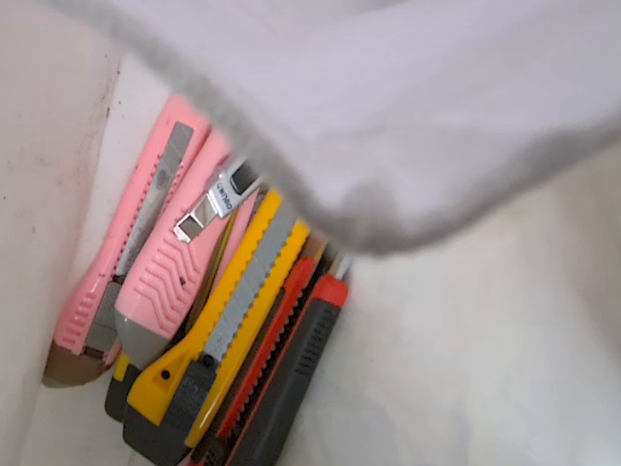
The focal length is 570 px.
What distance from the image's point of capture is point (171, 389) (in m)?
0.252

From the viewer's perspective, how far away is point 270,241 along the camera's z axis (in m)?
0.247

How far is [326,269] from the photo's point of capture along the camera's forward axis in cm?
25.3

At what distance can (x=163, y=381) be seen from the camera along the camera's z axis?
25.3 cm

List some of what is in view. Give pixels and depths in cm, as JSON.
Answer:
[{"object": "yellow cutter", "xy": [229, 302], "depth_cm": 24.7}]

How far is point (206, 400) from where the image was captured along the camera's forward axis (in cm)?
24.9
